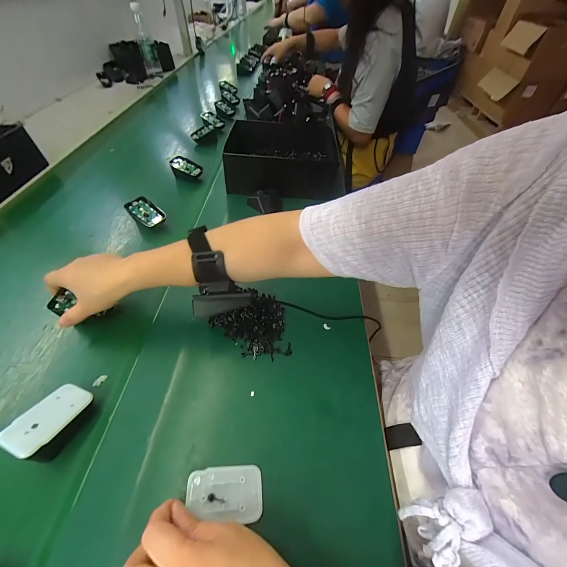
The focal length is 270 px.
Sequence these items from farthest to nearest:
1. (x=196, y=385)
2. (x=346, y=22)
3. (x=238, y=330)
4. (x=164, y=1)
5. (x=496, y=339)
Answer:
(x=164, y=1)
(x=346, y=22)
(x=238, y=330)
(x=196, y=385)
(x=496, y=339)

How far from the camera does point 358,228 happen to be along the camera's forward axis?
24.3 cm

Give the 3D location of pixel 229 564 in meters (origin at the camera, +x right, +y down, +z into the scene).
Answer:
(-0.037, 0.191, 0.182)

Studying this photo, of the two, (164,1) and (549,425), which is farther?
(164,1)

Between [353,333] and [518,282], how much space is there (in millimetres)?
215

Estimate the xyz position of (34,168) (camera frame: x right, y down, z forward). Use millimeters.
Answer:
(-567, -262, 611)

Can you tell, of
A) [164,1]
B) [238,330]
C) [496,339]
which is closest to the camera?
[496,339]

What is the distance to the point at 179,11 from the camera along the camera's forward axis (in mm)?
1138

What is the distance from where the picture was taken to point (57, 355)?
333mm

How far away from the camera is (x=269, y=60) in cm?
109.6

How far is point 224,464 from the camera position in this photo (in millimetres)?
267

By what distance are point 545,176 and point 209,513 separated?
0.363 m

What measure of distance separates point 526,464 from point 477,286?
115 mm

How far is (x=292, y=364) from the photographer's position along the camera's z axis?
0.344 meters

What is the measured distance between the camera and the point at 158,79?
1019 millimetres

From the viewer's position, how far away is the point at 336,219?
10.07 inches

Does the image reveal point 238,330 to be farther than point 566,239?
Yes

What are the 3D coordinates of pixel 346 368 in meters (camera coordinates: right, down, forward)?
(0.080, 0.108, 0.339)

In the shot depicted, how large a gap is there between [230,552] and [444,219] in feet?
0.944

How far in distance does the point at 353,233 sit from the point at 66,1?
170.1 centimetres

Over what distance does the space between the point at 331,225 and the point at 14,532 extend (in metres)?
0.770

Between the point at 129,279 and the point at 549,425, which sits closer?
the point at 549,425

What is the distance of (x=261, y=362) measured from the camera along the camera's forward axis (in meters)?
0.342
